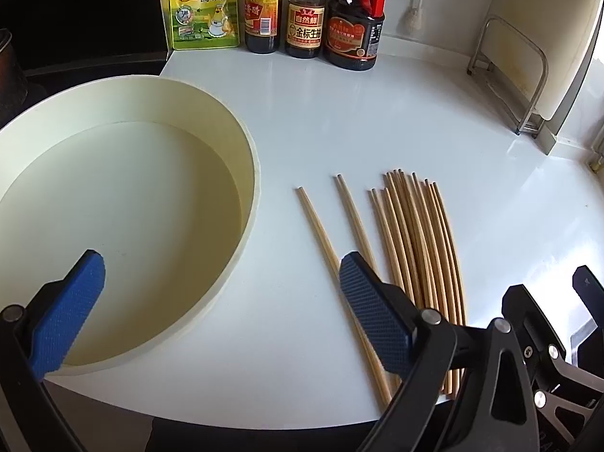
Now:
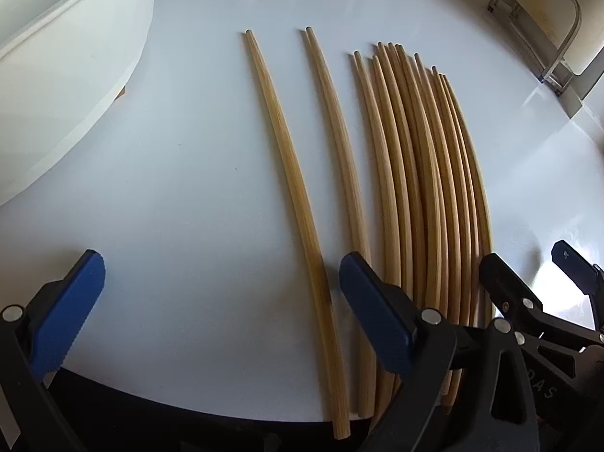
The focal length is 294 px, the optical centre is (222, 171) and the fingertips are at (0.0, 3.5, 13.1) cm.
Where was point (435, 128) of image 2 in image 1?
[429, 238]
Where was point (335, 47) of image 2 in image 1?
[357, 187]
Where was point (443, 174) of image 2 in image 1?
[435, 273]
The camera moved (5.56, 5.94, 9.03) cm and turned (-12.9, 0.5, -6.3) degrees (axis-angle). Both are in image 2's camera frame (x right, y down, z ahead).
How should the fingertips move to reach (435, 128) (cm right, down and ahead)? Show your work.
In image 1: (429, 238)
Lens distortion: too large to triangulate
Estimated depth ≈ 15.4 cm
Right of the camera ≈ 13.9 cm
Down from the camera ≈ -2.8 cm
Offset = (right, down, depth) - fingertips = (13.9, -2.8, 15.4) - (0.0, 3.5, 13.1) = (13.9, -6.3, 2.3) cm
Between the fingers? no
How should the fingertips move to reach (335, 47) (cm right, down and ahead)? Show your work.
In image 1: (357, 187)
Lens distortion: too large to triangulate
Estimated depth ≈ 18.9 cm
Right of the camera ≈ 8.2 cm
Down from the camera ≈ -9.0 cm
Offset = (right, down, depth) - fingertips = (8.2, -9.0, 18.9) - (0.0, 3.5, 13.1) = (8.2, -12.5, 5.8) cm
Between the fingers? no
